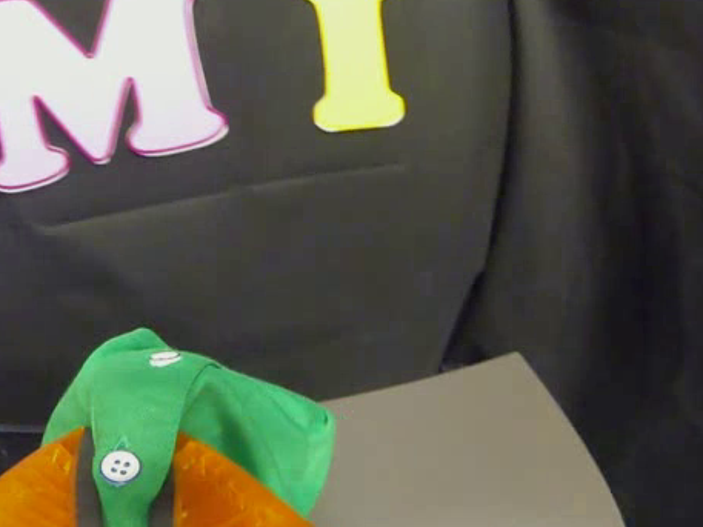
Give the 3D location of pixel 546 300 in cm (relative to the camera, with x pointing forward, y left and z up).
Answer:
(92.5, -39.1, -8.3)

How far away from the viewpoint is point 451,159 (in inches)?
35.34

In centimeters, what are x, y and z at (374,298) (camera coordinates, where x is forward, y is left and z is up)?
(98.5, -4.7, -7.7)

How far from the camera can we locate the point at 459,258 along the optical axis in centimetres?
103.1

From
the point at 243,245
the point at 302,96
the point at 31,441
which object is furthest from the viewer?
the point at 243,245

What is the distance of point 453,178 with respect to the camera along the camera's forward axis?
3.023 feet

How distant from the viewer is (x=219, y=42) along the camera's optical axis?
61.8 centimetres

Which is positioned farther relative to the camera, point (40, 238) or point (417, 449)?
point (40, 238)

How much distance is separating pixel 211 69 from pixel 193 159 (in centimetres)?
15.1

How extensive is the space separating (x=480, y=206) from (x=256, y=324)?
0.503 metres

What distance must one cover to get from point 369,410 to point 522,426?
150 mm

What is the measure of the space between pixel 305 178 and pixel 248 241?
5.77 inches

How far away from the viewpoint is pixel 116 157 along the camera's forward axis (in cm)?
62.6

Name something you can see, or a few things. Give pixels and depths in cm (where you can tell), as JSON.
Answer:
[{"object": "flat grey panel", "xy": [473, 495], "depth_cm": 37.2}, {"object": "green garment", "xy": [196, 412]}, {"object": "black cloth wall", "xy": [88, 272], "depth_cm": 68.8}]

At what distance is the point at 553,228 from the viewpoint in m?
0.871

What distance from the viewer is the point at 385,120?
802mm

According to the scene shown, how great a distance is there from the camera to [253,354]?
3.028 ft

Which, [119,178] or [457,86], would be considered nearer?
[119,178]
